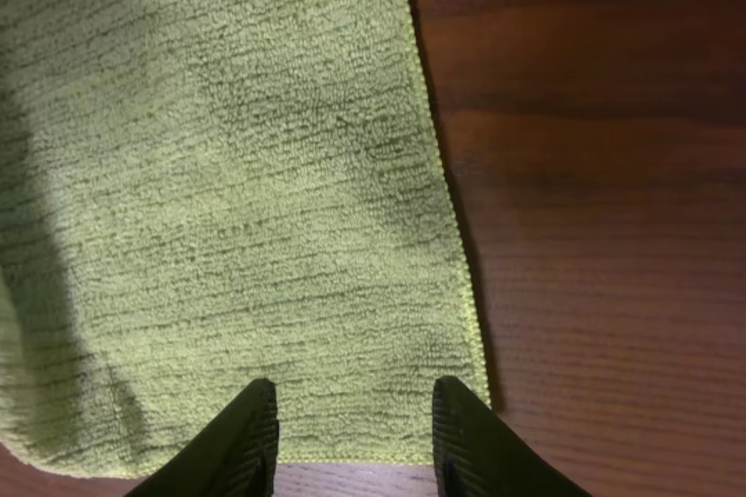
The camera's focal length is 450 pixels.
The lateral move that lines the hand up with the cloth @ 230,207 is 42 millimetres left.
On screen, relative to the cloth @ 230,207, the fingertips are lower.
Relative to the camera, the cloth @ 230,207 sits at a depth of 155 millimetres.
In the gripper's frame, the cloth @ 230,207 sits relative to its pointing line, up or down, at 19 millimetres up.
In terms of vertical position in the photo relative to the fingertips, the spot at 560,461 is further down.
